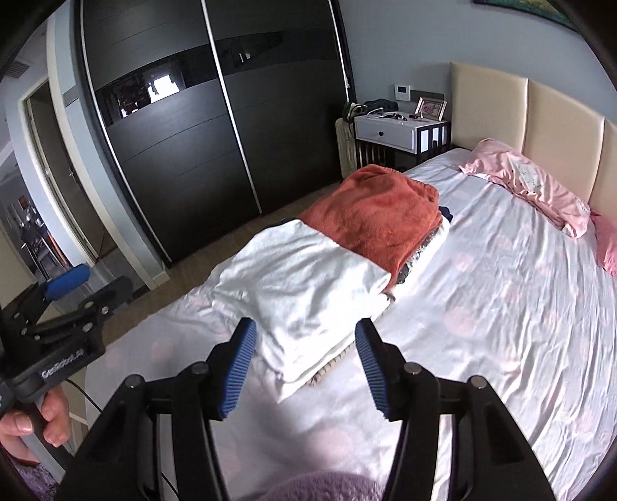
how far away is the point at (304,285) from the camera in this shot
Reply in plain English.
The point at (304,285) sits about 356 millimetres away.
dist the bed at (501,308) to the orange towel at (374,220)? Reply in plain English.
It's about 347 millimetres.
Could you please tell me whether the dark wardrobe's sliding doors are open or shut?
They appear shut.
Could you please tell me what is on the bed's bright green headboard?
The headboard is actually cream, with padded panels.
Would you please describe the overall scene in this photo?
The photo shows a bedroom with a large bed covered by a pale, patterned sheet, with a pile of cloths lying on it. A dark wardrobe with sliding doors stands beyond the bed, next to a small bedside table holding a picture frame. Gripper fingers are visible in the foreground, and a hand holds a device at the left edge.
